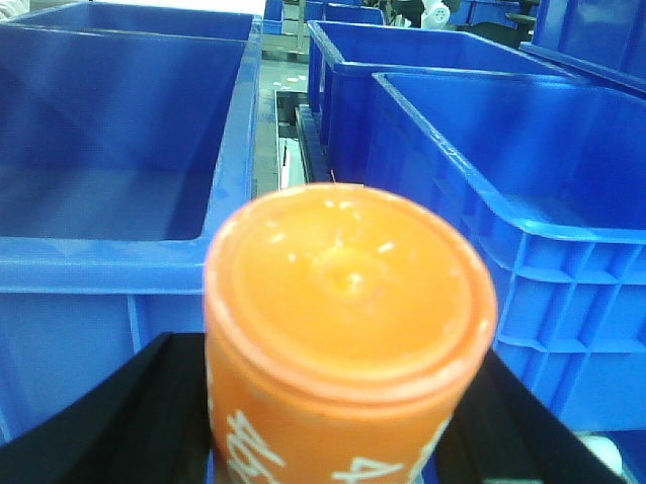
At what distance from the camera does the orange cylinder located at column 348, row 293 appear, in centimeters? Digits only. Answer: 7.9
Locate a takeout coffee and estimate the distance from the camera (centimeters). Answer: No takeout coffee in view.
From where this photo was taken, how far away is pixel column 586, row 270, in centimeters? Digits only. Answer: 28.3
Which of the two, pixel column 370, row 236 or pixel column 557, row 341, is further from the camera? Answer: pixel column 557, row 341
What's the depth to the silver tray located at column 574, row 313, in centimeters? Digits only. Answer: No silver tray in view.
